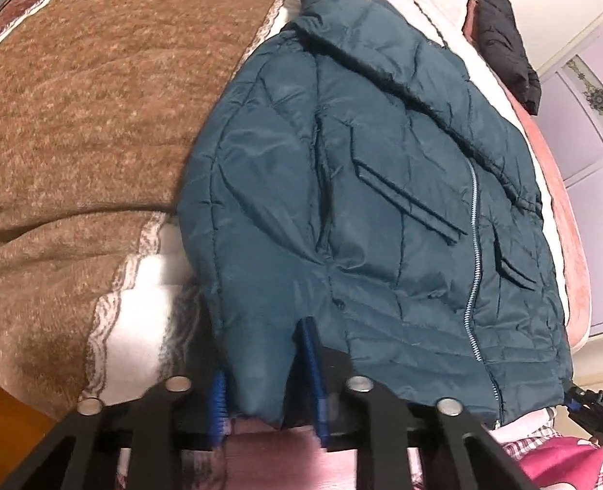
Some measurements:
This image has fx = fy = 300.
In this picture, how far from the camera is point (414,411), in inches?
Close to 2.8 in.
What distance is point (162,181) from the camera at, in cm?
Point (162,181) sits about 16.1 cm away.
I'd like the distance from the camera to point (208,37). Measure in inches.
About 9.0 in.
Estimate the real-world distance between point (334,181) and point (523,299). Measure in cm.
Around 28.3 cm.
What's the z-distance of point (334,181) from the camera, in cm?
17.6 cm or so.
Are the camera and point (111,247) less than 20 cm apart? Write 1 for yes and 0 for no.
1
